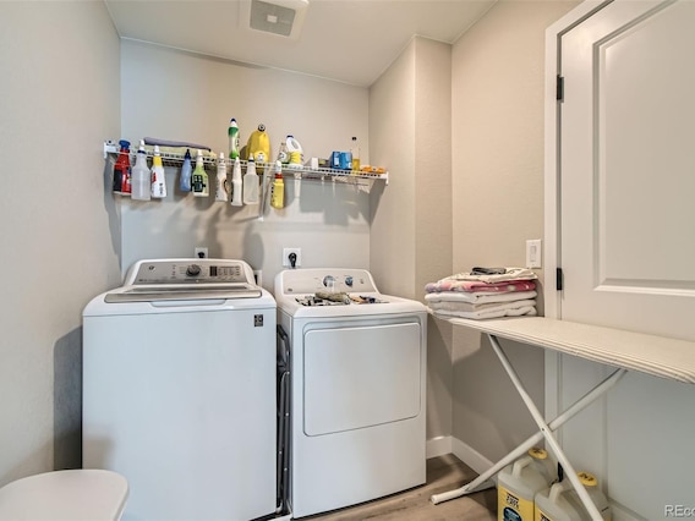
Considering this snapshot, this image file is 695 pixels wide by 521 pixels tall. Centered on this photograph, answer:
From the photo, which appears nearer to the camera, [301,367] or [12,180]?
[12,180]

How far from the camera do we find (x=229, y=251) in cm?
201

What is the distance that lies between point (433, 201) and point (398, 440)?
1.31m

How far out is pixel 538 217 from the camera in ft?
4.53

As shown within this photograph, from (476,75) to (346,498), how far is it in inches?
88.7

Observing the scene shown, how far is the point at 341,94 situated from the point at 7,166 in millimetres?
1936

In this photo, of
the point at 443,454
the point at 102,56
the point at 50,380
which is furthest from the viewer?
the point at 443,454

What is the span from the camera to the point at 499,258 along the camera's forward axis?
5.17ft

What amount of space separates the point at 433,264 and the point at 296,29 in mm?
1535

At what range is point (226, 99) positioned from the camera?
2.04m

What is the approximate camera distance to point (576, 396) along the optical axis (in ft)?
4.00

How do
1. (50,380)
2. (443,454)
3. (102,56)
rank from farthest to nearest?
(443,454)
(102,56)
(50,380)

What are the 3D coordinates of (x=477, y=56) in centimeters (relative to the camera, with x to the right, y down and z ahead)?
(72, -112, 171)

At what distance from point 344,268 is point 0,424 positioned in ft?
5.50

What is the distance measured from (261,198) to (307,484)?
1574 millimetres

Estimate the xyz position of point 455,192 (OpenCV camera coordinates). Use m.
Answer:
(0.65, -0.41, 1.86)

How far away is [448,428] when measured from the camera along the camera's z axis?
1.89 metres

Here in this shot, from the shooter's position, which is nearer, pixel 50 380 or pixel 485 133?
pixel 50 380

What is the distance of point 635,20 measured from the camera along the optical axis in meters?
1.04

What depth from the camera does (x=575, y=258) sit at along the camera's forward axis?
124 cm

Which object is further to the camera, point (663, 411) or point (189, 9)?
point (189, 9)

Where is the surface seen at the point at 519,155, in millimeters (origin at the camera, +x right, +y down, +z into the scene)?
(817, -496, 1470)

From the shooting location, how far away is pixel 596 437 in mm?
1167
